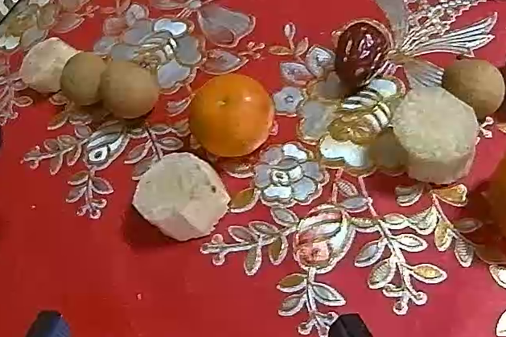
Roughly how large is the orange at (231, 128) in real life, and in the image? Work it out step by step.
Actual span ~ 3.3 cm
Edge pixels: (231, 74), (231, 160)
Apparent span = 160 - 74 = 86 px
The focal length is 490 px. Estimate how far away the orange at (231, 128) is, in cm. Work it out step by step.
Depth = focal length * actual span / apparent span = 490 * 3.3 / 86 = 18.8 cm
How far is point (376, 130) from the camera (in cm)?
18.4
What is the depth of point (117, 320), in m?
0.18
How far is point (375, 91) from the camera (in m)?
0.19
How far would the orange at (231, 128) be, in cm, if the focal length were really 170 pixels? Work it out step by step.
Depth = focal length * actual span / apparent span = 170 * 3.3 / 86 = 6.5 cm
